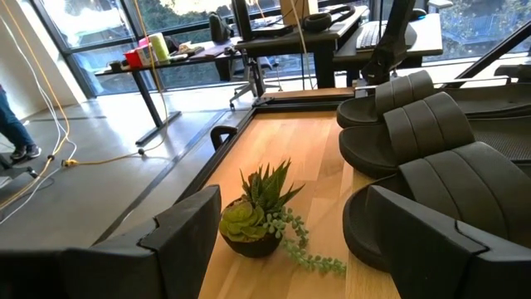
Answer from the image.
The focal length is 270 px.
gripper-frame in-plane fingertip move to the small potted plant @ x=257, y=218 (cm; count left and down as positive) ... (3, 16)
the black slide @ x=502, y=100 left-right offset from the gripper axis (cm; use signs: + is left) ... -29
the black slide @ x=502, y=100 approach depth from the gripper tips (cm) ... 25
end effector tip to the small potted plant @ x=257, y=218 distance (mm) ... 279
